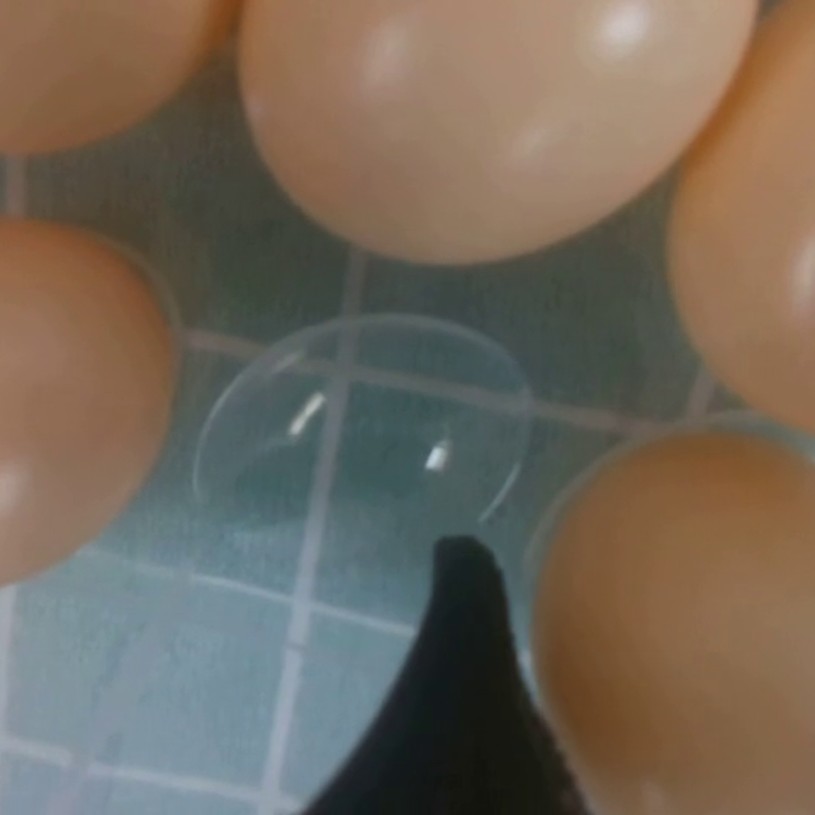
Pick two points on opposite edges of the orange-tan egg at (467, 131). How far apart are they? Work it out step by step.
True size ≈ 4.2 cm
Endpoints: (253, 131), (696, 131)
Apparent size = 696 - 253 = 443 px
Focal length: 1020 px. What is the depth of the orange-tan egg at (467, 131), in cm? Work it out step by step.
Depth = focal length · true size / apparent size = 1020 · 4.2 / 443 = 9.7 cm
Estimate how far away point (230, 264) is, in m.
0.14
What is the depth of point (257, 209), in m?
0.14
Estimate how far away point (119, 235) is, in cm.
14.0
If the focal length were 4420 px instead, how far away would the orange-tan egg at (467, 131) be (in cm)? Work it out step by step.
Depth = focal length · true size / apparent size = 4420 · 4.2 / 443 = 41.9 cm
